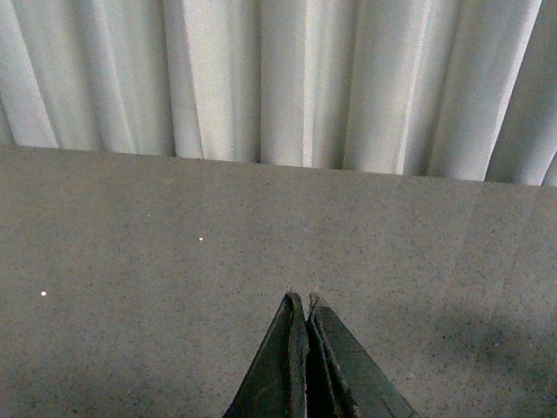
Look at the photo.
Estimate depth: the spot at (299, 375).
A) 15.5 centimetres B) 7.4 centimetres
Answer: B)
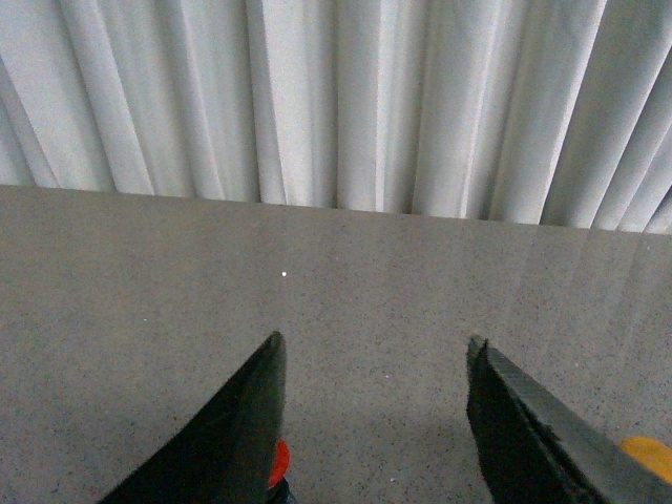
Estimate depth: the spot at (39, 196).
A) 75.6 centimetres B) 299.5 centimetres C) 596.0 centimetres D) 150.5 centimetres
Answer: A)
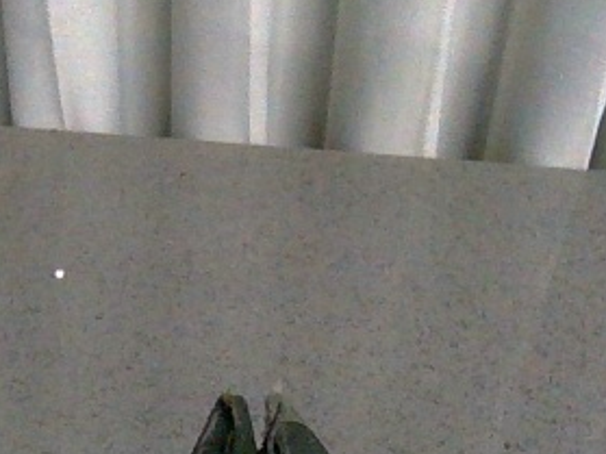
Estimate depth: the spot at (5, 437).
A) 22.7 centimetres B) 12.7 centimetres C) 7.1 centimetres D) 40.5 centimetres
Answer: D)
